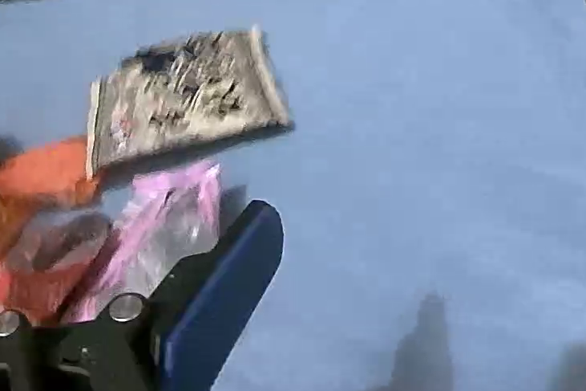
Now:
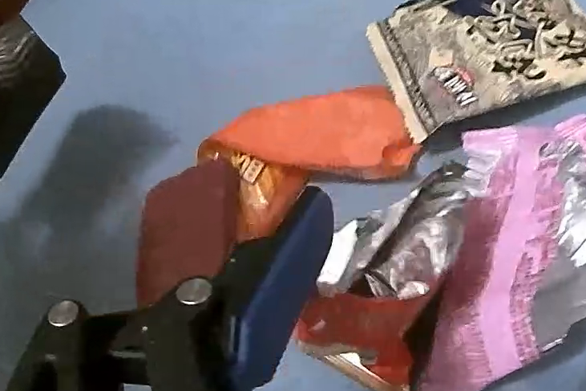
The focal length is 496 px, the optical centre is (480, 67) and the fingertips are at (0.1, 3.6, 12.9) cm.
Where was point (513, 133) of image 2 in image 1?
[165, 176]
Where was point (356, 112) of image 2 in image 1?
[62, 157]
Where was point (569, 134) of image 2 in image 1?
[197, 180]
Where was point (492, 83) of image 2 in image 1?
[143, 134]
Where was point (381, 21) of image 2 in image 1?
[104, 78]
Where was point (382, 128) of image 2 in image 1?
[74, 169]
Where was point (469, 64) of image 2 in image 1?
[134, 117]
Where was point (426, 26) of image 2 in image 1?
[123, 83]
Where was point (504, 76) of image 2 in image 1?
[155, 128]
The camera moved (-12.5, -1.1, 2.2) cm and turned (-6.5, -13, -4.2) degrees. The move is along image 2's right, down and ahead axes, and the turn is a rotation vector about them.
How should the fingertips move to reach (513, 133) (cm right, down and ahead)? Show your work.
Match in image 1: (165, 176)
Lens distortion: too large to triangulate
Depth by eye ~ 21.4 cm
Right of the camera = (x - centre x) * depth / focal length = (513 - 480) * 21.4 / 496 = 1.4 cm
Down from the camera = (y - centre y) * depth / focal length = (133 - 67) * 21.4 / 496 = 2.8 cm
From the fingertips = (right, down, depth) - fingertips = (1.4, 2.8, 21.4) - (0.1, 3.6, 12.9) = (1.3, -0.8, 8.5) cm
Between the fingers? no
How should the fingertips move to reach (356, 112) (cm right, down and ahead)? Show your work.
Match in image 1: (62, 157)
Lens distortion: too large to triangulate
Depth by eye ~ 22.2 cm
Right of the camera ~ -5.7 cm
Down from the camera ~ 2.1 cm
From the fingertips = (right, down, depth) - fingertips = (-5.7, 2.1, 22.2) - (0.1, 3.6, 12.9) = (-5.8, -1.5, 9.3) cm
Between the fingers? no
